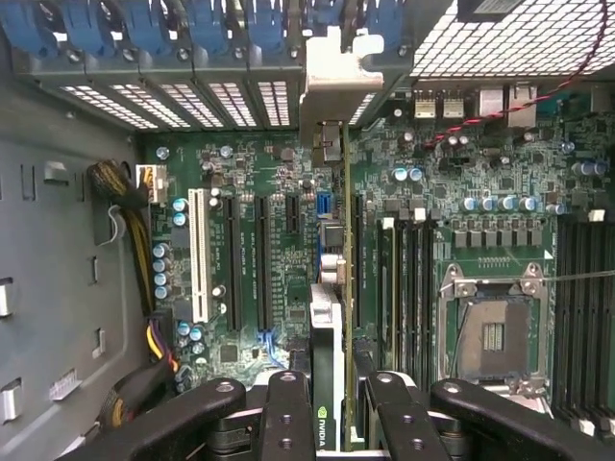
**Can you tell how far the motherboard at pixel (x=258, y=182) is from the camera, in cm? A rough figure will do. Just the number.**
25

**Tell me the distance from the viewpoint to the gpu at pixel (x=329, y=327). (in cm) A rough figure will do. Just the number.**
13

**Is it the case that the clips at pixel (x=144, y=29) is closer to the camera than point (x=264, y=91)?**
yes

